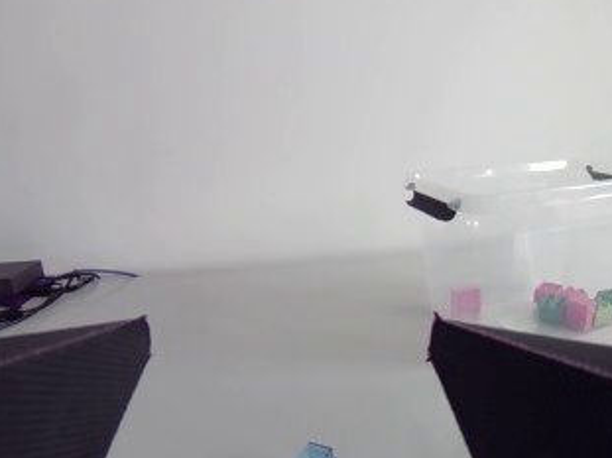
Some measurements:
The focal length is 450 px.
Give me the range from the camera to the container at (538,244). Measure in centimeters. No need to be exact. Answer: 37 cm.
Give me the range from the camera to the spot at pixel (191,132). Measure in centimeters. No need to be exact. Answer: 77 cm.
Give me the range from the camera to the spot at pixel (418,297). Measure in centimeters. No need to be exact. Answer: 61 cm.
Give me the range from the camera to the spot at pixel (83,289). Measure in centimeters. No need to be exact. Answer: 75 cm.
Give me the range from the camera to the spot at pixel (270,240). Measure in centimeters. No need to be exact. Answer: 82 cm.
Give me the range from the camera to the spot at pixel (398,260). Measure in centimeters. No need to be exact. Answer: 77 cm.
